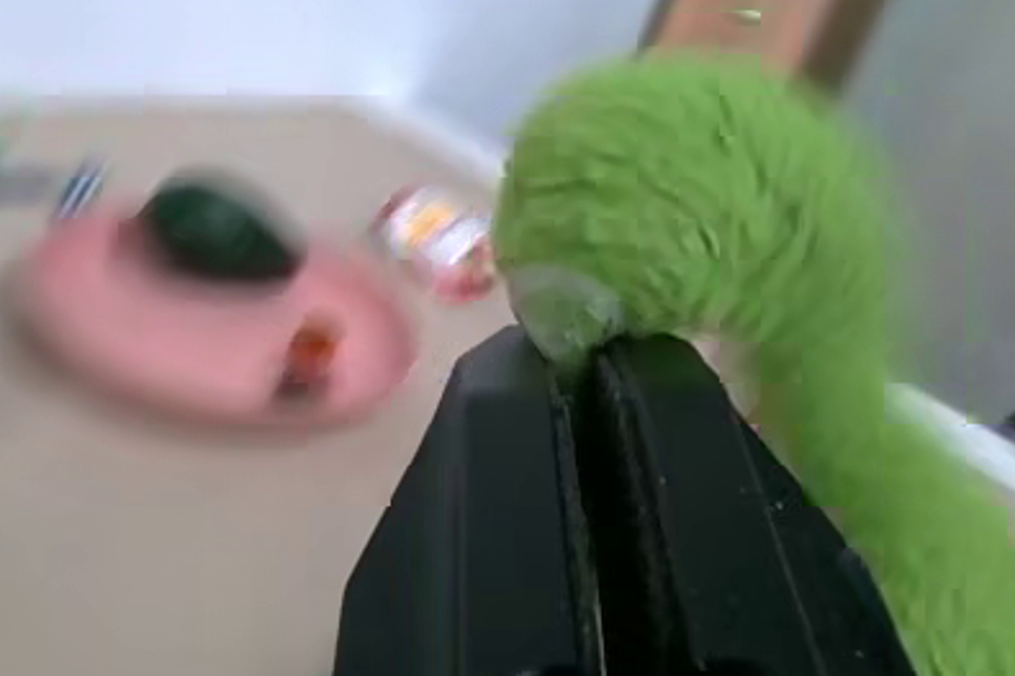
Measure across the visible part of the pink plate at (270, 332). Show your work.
Actual size: about 19.3 cm
Edge pixels: (16, 291), (414, 356)
Size in pixels = sqrt((414 - 16)^2 + (356 - 291)^2) = 403 px
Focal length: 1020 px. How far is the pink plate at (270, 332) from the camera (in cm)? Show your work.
Depth = focal length * actual size / size in pixels = 1020 * 19.3 / 403 = 48.8 cm
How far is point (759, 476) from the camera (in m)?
0.069
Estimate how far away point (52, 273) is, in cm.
47.6
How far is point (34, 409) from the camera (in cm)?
40.4
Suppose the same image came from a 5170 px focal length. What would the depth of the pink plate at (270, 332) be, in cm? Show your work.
Depth = focal length * actual size / size in pixels = 5170 * 19.3 / 403 = 247.6 cm
